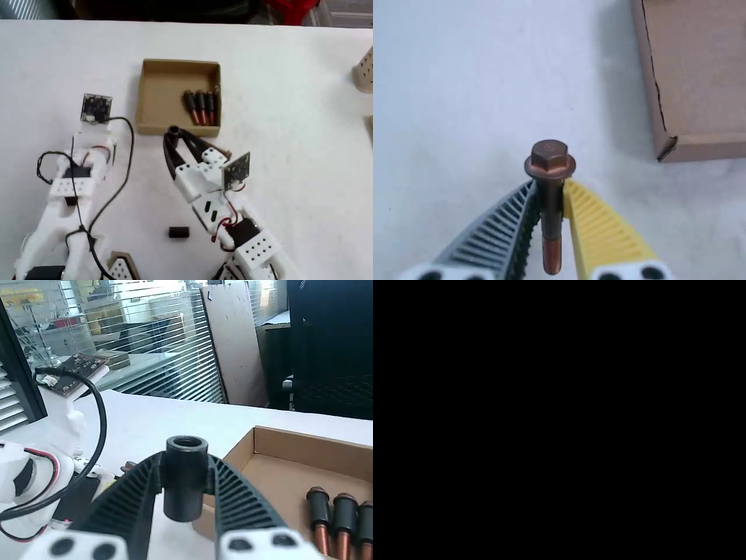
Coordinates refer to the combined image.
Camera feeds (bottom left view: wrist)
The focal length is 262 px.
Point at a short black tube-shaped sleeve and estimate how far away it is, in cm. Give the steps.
Position in the image: (186, 499)
Edges: (164, 478), (207, 480)
Size in the image = √((207 - 164)² + (480 - 478)²) = 43 px
Real size ≈ 2.0 cm
Distance from the camera = focal length × real size / size in the image = 262 × 2.0 / 43 = 12.2 cm
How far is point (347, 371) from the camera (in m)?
0.671
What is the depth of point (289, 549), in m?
0.073
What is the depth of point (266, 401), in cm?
141.9
